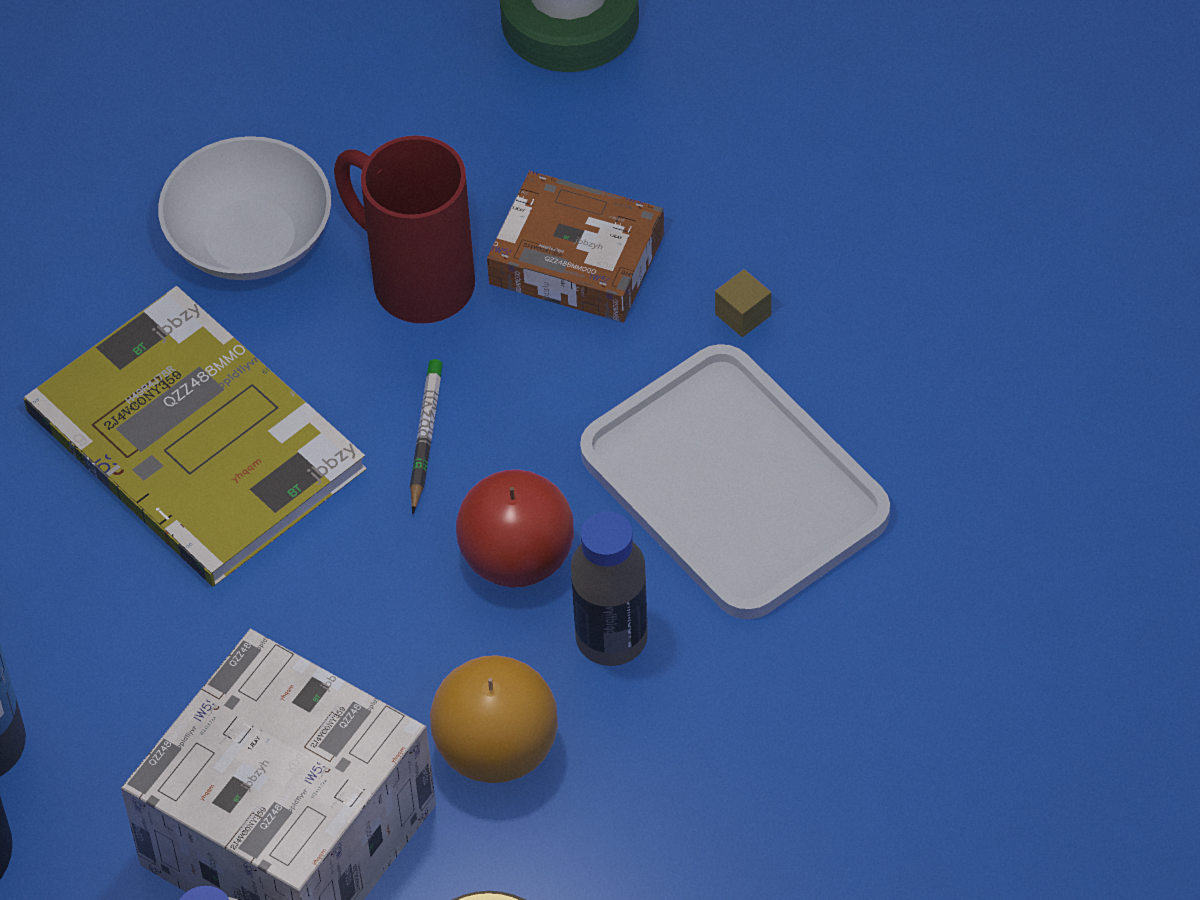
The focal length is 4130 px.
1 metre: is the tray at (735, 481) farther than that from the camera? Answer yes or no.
yes
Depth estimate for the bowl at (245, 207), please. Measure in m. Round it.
2.7
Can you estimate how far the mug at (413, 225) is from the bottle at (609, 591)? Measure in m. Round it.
0.3
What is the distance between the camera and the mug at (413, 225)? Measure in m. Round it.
2.5
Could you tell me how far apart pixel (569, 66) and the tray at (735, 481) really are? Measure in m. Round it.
0.3
